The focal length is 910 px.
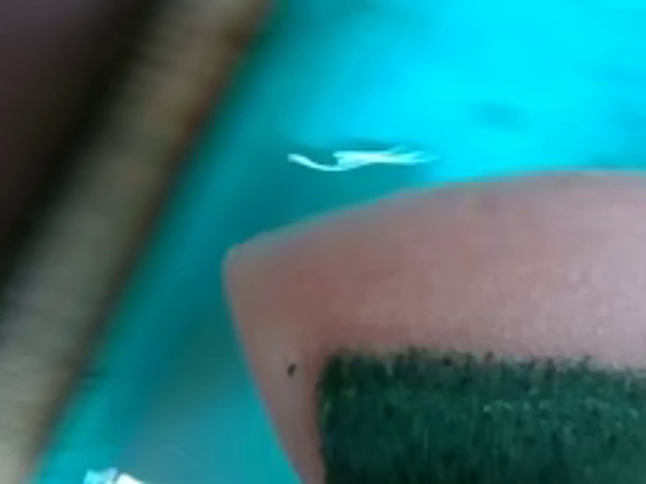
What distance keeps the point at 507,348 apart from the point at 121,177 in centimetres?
15.1

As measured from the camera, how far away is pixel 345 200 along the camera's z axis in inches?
8.76

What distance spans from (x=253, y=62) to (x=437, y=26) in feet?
0.143

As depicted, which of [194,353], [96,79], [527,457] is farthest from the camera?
[194,353]

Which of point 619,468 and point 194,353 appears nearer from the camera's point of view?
point 619,468

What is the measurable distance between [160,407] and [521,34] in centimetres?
12.8

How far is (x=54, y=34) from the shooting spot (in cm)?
20.3

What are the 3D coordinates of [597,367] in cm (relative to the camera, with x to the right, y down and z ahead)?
(2.6, 1.2, 8.2)

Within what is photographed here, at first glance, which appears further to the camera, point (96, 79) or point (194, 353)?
point (194, 353)

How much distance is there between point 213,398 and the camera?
0.777ft

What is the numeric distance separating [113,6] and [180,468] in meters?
0.116

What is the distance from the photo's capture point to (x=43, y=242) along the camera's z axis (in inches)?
8.69

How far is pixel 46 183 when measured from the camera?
215mm

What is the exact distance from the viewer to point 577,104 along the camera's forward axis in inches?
8.73

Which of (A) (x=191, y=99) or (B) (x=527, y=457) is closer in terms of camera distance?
(B) (x=527, y=457)

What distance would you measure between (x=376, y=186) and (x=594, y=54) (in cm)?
6.3

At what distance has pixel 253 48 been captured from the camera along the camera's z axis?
8.33 inches

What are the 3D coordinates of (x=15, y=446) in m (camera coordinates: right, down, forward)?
(-0.074, 0.050, 0.237)

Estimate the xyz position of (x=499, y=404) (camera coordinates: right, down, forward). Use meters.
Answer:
(0.016, 0.015, 0.080)

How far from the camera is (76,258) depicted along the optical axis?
223mm

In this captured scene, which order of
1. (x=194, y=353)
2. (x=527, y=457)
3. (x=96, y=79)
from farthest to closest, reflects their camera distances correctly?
(x=194, y=353)
(x=96, y=79)
(x=527, y=457)

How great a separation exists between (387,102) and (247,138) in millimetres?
34

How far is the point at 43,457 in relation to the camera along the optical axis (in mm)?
239
